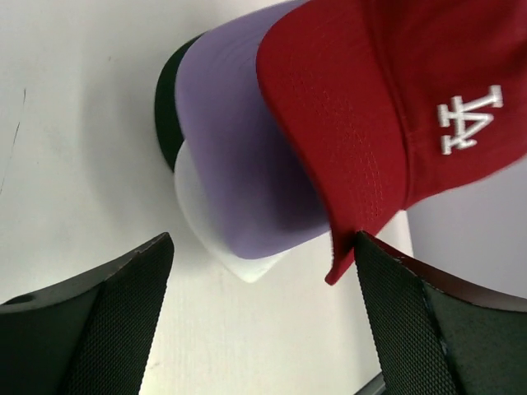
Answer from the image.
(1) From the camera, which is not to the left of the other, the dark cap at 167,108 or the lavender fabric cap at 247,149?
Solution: the lavender fabric cap
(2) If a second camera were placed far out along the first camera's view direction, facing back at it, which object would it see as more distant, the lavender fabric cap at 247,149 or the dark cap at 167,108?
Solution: the lavender fabric cap
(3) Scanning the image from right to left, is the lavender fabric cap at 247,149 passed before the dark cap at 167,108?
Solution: yes
